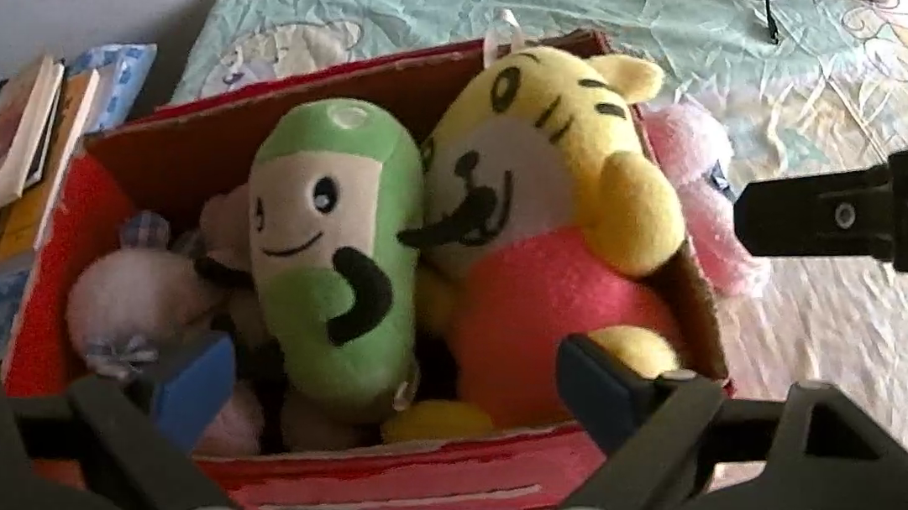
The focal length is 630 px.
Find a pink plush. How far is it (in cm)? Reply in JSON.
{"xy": [687, 137], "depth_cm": 30.2}
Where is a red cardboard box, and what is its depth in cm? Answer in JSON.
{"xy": [179, 157], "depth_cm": 33.6}
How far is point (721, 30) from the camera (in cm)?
45.3
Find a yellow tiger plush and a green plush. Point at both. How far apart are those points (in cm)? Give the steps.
Yellow tiger plush: pixel (548, 210), depth: about 22.1 cm
Green plush: pixel (338, 179), depth: about 23.6 cm
Offset in the image plane: about 7.7 cm
Depth offset = 23.6 - 22.1 = 1.5 cm
Straight-line distance = sqrt(offset in the image plane^2 + depth offset^2) = sqrt(7.7^2 + 1.5^2) = 7.8 cm
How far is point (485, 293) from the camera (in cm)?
23.2
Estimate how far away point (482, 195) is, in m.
0.230
